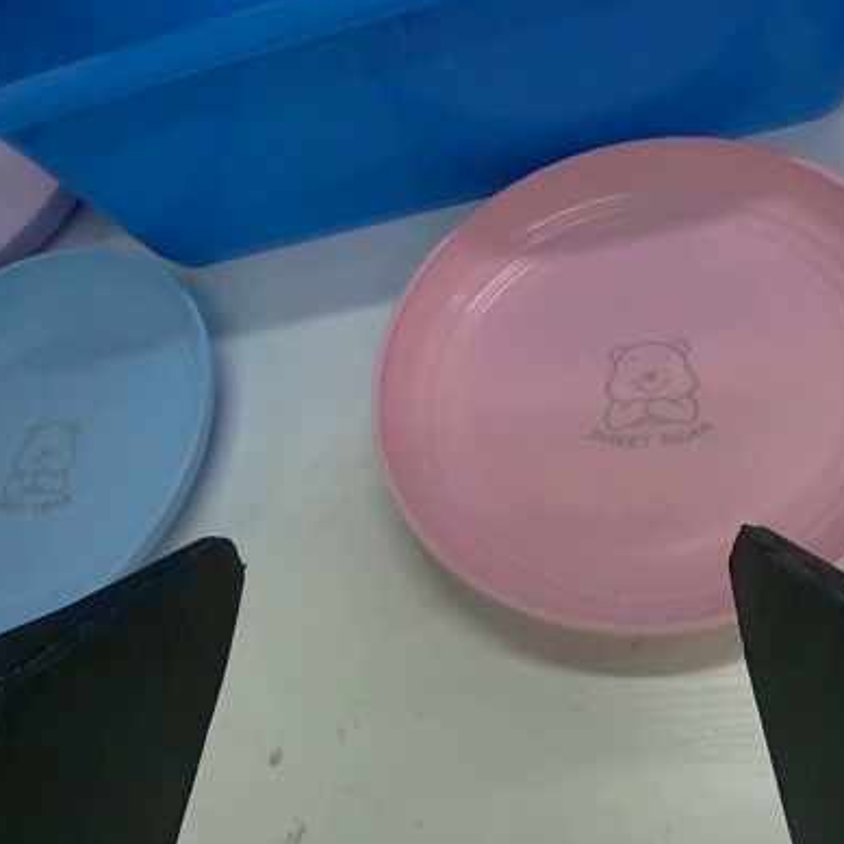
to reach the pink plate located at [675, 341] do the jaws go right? yes
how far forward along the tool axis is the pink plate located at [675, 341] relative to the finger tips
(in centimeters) approximately 15.8 cm
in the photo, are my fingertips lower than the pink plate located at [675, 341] yes
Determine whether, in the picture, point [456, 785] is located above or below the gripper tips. below
